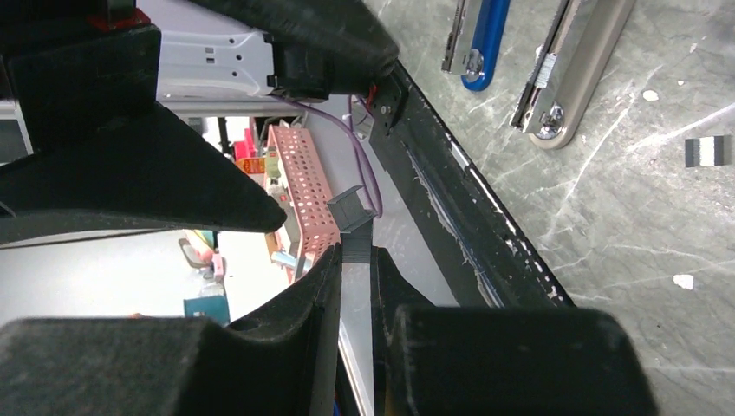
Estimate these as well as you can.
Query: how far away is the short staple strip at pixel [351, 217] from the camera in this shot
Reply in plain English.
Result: Measured from the camera, the short staple strip at pixel [351, 217] is 13.9 cm away.
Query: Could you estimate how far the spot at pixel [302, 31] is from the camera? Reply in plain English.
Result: The estimated depth of the spot at pixel [302, 31] from the camera is 8.0 cm.
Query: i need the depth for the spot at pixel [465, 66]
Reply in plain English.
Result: Measured from the camera, the spot at pixel [465, 66] is 32.5 cm away.
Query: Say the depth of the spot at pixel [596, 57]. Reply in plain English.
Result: Along the camera's viewing axis, the spot at pixel [596, 57] is 23.4 cm out.
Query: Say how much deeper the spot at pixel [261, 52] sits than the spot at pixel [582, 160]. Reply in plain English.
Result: The additional distance from the camera to the spot at pixel [261, 52], beyond the spot at pixel [582, 160], is 16.2 cm.
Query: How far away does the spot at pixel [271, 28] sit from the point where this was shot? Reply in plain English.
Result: The depth of the spot at pixel [271, 28] is 7.9 cm.
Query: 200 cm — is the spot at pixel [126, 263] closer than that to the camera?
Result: Nope.
